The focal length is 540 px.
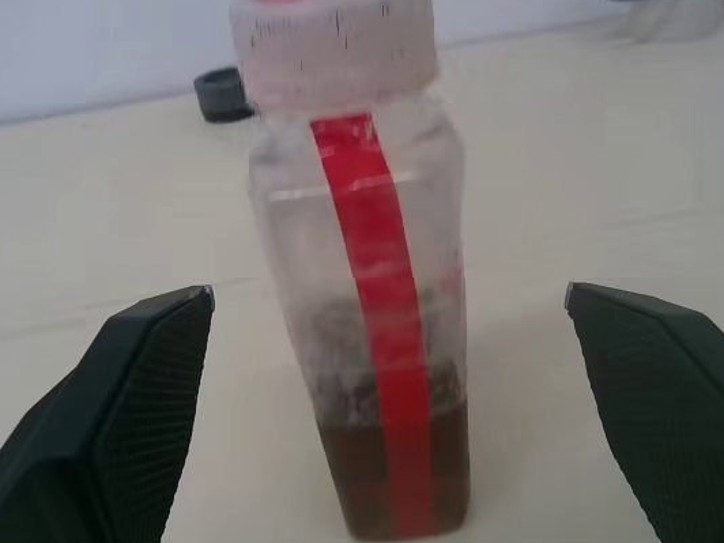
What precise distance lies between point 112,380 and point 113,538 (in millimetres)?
18

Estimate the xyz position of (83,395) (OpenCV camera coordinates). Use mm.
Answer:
(-33, 15, 62)

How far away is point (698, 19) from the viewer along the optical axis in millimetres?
486

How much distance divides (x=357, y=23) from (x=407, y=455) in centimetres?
10.8

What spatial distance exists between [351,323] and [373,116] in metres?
0.045

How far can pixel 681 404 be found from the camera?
0.071 meters

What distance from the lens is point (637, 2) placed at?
1.636 feet

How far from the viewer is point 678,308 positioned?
0.079 meters

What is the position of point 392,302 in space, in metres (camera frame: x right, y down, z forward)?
(0.007, 0.007, 0.117)

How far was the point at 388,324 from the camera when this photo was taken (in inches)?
4.76

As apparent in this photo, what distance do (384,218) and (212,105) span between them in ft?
1.451

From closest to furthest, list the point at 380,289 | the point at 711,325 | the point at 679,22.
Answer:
1. the point at 711,325
2. the point at 380,289
3. the point at 679,22

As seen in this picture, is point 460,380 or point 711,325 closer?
point 711,325

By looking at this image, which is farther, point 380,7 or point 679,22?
point 679,22

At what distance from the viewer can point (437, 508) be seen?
6.29 inches

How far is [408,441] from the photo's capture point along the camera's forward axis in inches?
5.62

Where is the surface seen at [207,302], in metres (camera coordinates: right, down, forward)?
(-0.028, 0.006, 0.096)

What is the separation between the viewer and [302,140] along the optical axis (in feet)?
0.333

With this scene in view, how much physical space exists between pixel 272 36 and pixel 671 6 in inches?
20.80

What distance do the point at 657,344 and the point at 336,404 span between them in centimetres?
8.0

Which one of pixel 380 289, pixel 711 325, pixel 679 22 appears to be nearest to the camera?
pixel 711 325

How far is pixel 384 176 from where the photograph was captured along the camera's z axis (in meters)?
0.101
